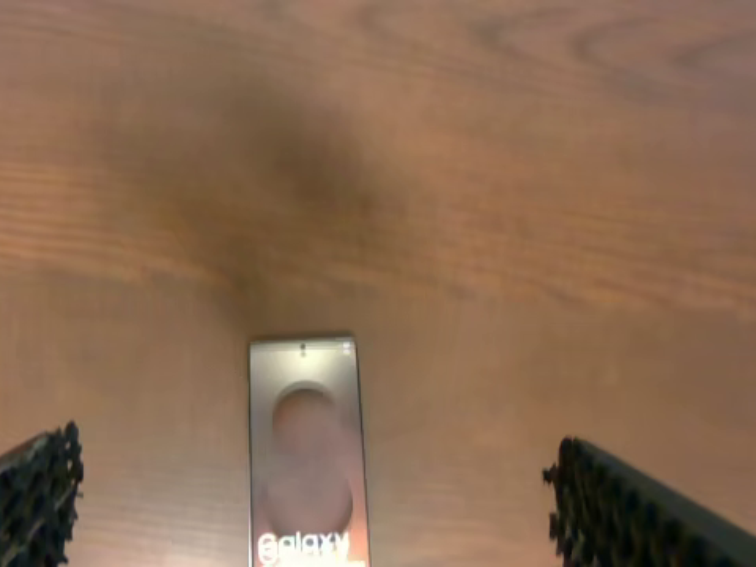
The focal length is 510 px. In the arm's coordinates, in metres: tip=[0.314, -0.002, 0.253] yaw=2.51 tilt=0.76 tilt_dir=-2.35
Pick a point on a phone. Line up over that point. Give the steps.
Phone: pixel (307, 432)
Going straight down, the gripper lands at: (272, 446)
Error right in the picture ≈ 0.024 m
Error up in the picture ≈ 0.010 m
Picture right, in the arm's axes = (cos(yaw), sin(yaw)) = (cos(2.51), sin(2.51)) = (-0.807, 0.590)
Picture up, in the arm's axes = (-sin(yaw), cos(yaw)) = (-0.590, -0.807)
Move = error right · picture right + error up · picture up = 0.024 · (-0.807, 0.590) + 0.010 · (-0.590, -0.807) = (-0.025, 0.006) m
New position = tip + move = (0.314, -0.002) + (-0.025, 0.006) = (0.289, 0.004) m
Distance to move = √((-0.025)² + 0.006²) = 0.026 m
Lined up before the move (within 0.02 m)? 0.026 ≥ 0.02, so no
